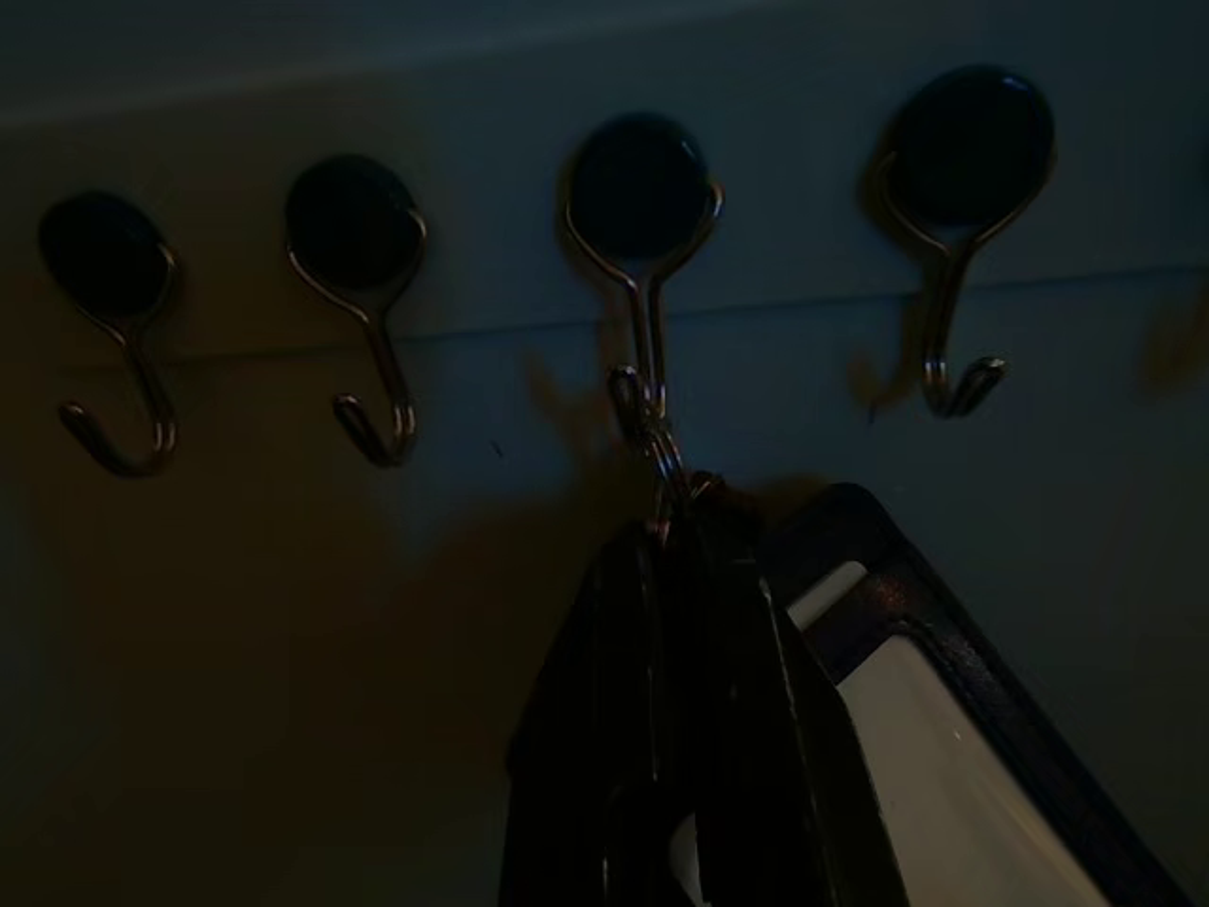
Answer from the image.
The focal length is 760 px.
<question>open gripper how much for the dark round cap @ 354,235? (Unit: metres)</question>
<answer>0.017 m</answer>
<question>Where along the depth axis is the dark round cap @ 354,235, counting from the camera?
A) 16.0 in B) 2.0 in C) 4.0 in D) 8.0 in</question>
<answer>C</answer>
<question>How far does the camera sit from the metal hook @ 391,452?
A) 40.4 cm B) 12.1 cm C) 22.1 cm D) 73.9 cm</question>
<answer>B</answer>
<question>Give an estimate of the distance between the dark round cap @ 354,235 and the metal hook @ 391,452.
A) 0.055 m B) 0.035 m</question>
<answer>B</answer>
